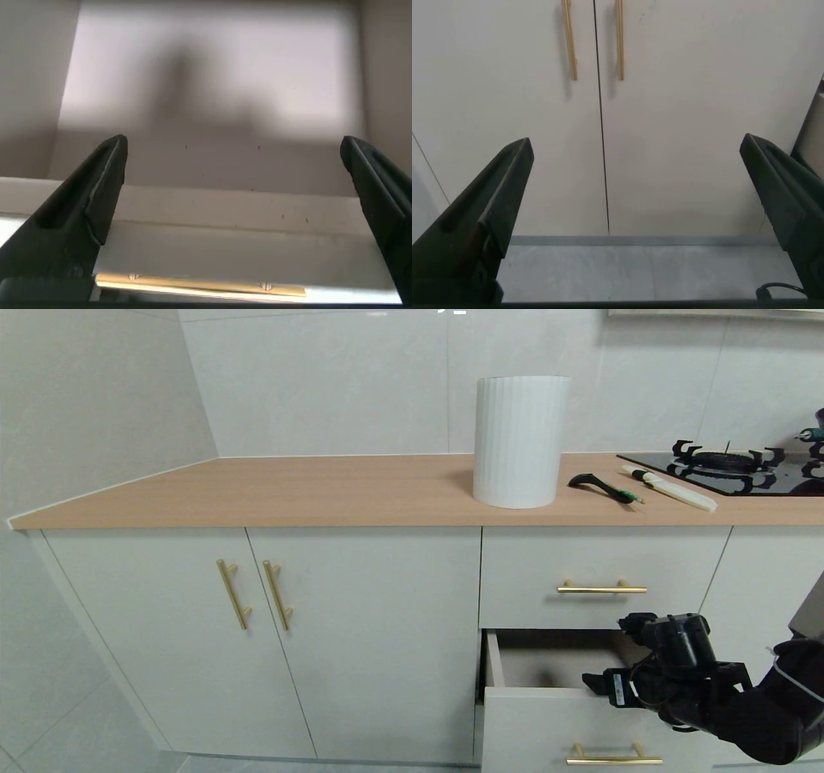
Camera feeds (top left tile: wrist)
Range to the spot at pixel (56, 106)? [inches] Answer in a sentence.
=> That's 11.1 inches.
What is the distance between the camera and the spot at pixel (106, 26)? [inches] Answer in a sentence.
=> It's 12.3 inches away.
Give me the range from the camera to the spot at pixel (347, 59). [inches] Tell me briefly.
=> 11.4 inches or so.
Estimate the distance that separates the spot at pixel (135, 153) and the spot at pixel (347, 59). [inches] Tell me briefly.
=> Around 9.5 inches.
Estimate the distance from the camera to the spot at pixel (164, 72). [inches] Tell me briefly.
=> 11.8 inches, roughly.
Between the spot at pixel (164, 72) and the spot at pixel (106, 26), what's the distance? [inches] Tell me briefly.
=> Around 3.4 inches, point to point.
